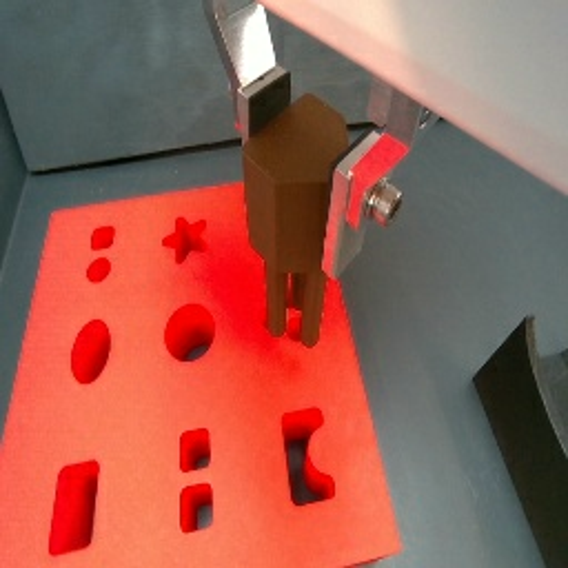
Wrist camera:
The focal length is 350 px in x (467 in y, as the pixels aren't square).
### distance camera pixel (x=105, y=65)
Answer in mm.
369 millimeters.

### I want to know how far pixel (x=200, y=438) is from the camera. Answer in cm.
Estimated at 22.7 centimeters.

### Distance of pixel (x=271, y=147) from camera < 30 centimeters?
yes

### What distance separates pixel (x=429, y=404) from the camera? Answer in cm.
That's 27.5 centimeters.

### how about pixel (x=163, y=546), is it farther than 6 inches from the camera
yes

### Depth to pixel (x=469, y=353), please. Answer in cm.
Its depth is about 29.4 centimeters.

